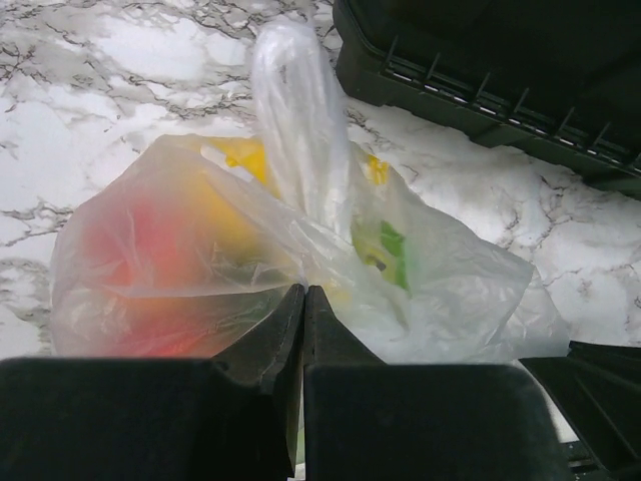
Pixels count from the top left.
Is the point at [6, 341] nearer than 0.12 m to the camera or not?
No.

Estimate how far the point at [6, 341] lies from the point at [24, 305] in the physical scene.
0.03 m.

Is it the case that the point at [567, 30] lies farther from the camera than the point at [24, 305]?
No.

whats closer to the camera the point at [497, 284] or the point at [106, 214]
The point at [497, 284].

Report the depth value at the point at [590, 440].
0.21 m.

Estimate the distance that separates the point at [590, 440] and the point at [567, 30].
0.21 m.

Is the point at [589, 394] less than 0.1 m out from the lens?
No.

Could you tell me how far apart the point at [106, 214] and the point at [497, 284] really are?
0.27 m.

